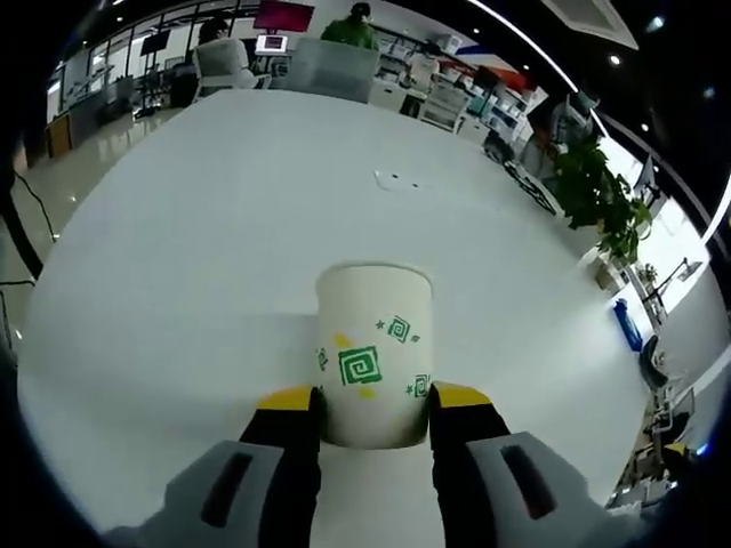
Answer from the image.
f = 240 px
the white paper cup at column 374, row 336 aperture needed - 5.2 cm.
